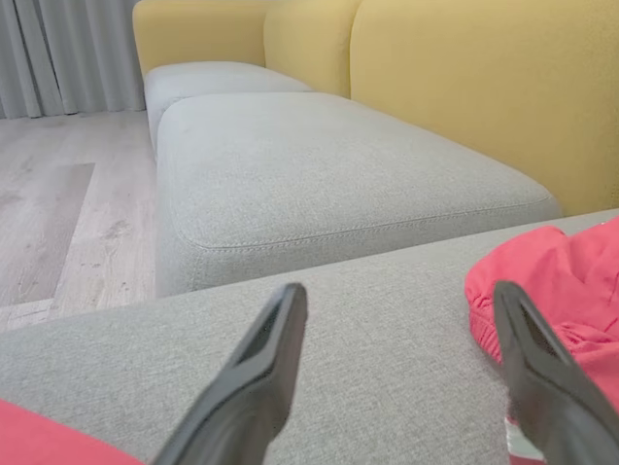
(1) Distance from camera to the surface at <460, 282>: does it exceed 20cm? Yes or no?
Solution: yes
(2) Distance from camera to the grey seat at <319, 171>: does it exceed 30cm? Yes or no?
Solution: yes
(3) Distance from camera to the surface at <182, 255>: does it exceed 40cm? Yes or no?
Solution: yes
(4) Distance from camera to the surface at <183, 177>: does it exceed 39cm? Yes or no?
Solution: yes
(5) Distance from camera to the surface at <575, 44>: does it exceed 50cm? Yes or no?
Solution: yes
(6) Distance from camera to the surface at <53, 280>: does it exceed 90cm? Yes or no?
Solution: yes
